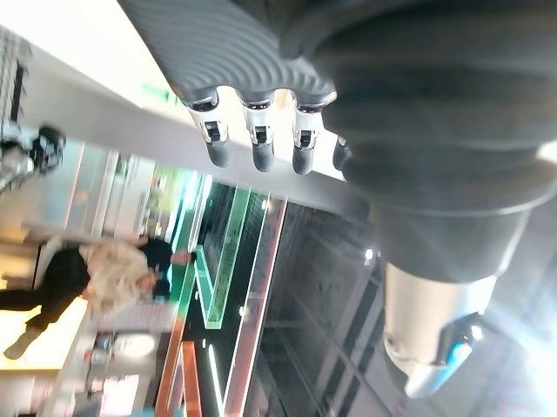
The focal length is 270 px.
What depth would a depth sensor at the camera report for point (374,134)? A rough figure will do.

6 centimetres

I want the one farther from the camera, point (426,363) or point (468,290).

Point (426,363)

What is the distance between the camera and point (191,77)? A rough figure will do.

9 centimetres

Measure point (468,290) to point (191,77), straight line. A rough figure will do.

11 centimetres

